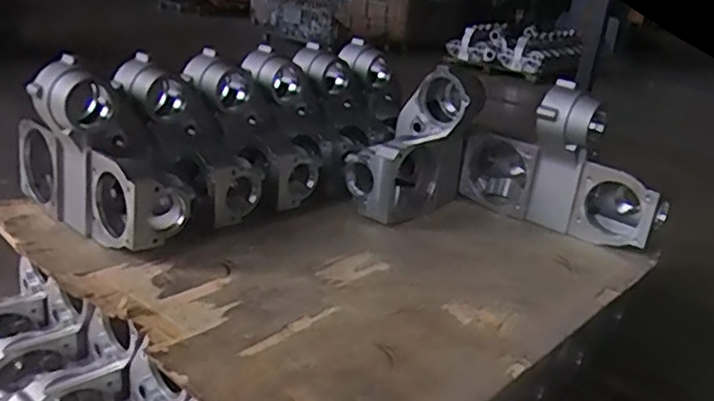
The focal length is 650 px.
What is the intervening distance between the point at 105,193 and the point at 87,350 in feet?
0.99

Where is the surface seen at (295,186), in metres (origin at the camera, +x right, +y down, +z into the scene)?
(-0.134, -0.030, 1.395)

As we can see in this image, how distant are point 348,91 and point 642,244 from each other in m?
0.79

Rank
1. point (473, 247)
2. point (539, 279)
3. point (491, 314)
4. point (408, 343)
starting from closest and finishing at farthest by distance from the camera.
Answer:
point (408, 343) → point (491, 314) → point (539, 279) → point (473, 247)

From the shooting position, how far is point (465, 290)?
117.3cm

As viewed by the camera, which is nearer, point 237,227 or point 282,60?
point 237,227

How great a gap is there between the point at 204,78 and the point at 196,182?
0.727 ft

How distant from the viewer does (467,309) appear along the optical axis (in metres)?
1.12

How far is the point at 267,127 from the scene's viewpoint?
1.51 m

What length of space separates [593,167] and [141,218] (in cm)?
93.1

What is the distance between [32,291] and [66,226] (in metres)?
0.21

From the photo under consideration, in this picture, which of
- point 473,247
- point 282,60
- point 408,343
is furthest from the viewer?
point 282,60

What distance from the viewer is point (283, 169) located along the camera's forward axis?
4.438ft

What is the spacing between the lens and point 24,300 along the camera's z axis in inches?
52.23

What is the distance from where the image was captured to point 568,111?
1338 millimetres

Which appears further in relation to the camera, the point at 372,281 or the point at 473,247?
the point at 473,247

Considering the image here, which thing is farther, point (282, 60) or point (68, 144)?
point (282, 60)

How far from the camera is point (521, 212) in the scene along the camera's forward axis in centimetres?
151.7

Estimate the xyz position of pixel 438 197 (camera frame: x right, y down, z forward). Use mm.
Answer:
(192, -7, 1512)

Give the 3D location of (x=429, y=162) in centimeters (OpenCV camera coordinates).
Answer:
(16.8, -8.9, 148.9)

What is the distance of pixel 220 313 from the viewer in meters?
1.04

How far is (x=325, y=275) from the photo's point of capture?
46.83 inches

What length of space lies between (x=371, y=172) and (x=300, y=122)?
287mm
